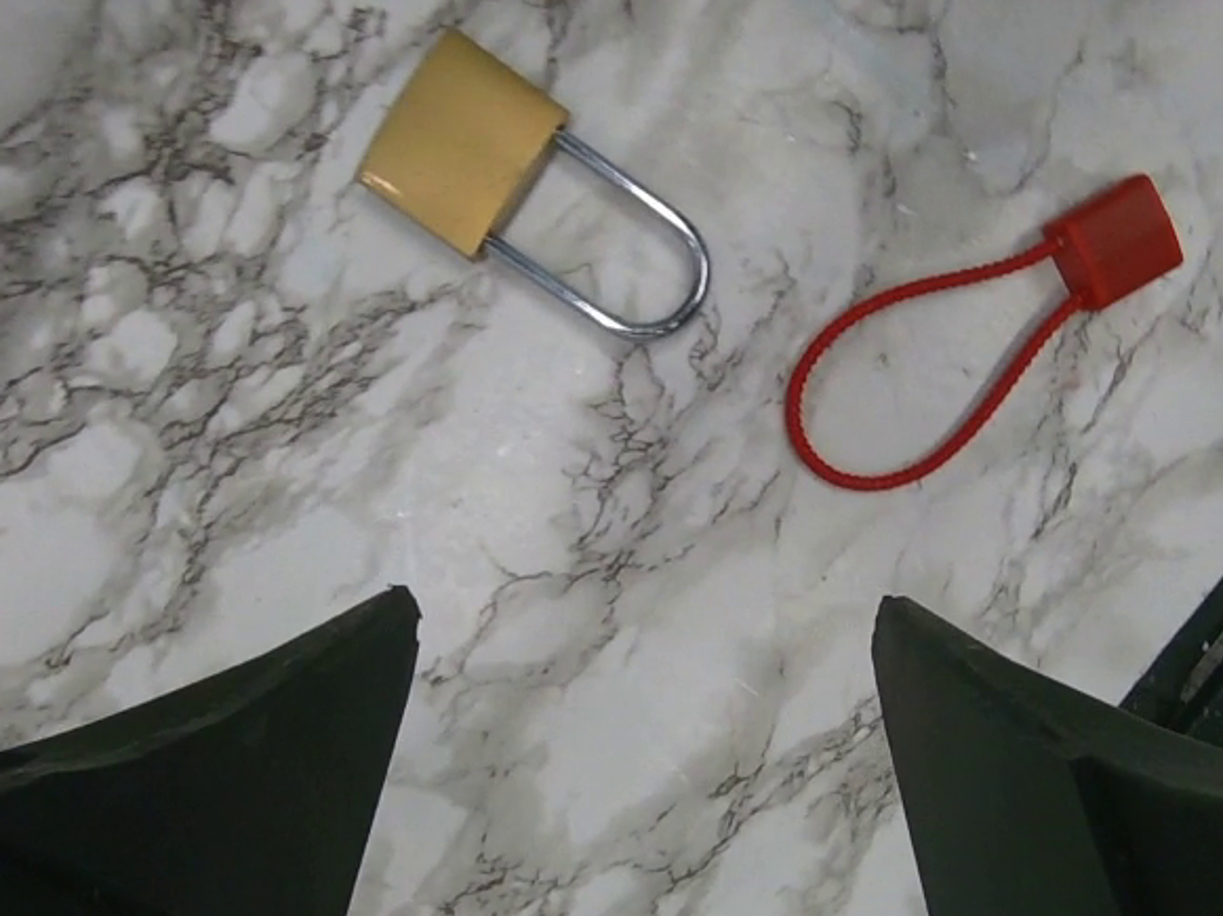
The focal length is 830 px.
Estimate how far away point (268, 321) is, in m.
0.28
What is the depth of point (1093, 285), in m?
0.27
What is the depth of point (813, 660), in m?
0.30
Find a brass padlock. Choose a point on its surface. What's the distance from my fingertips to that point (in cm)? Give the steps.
Where the fingertips would meet: at (643, 619), depth: about 14.9 cm
Brass padlock: at (470, 131), depth: about 25.8 cm
Ahead = object depth - fingertip depth = 25.8 - 14.9 = 10.9 cm
Right of the fingertips: about -5.9 cm
Down from the fingertips: about -13.9 cm
Straight-line distance = sqrt(ahead^2 + right^2 + down^2) = sqrt(10.9^2 + (-5.9)^2 + (-13.9)^2) = 18.6 cm
